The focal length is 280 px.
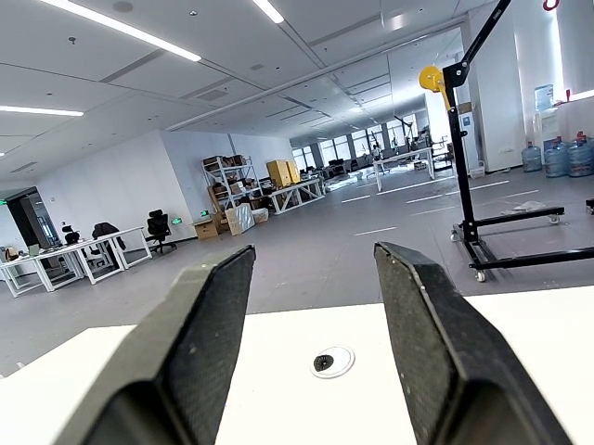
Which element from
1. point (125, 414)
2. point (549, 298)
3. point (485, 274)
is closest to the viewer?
point (125, 414)

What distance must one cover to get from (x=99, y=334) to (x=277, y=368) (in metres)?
0.522

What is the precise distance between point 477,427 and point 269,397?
12.12 inches

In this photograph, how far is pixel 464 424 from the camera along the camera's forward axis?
64 mm

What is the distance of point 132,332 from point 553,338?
15.36 inches

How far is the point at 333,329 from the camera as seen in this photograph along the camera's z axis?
0.416m

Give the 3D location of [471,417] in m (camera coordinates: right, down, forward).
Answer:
(0.036, 0.041, 0.063)

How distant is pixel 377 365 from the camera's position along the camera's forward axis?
33.0 centimetres

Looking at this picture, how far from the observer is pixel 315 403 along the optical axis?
0.984ft

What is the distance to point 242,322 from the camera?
0.293 feet

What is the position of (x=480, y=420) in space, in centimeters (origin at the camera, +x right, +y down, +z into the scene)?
(3.8, 4.1, 6.3)

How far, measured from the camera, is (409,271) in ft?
0.231

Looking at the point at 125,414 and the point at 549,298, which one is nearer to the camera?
the point at 125,414

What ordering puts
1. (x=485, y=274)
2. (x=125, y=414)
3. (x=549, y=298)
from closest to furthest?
(x=125, y=414) < (x=549, y=298) < (x=485, y=274)

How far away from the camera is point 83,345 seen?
0.612 m

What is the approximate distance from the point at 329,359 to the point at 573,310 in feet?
0.960

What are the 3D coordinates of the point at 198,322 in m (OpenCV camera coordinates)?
(-0.024, 0.018, 0.060)

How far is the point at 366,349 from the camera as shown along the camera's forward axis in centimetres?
35.8

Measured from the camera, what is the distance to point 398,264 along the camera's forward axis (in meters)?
0.076

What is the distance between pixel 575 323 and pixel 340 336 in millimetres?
270

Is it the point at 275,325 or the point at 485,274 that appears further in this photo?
the point at 485,274

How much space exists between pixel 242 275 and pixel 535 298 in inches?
16.64
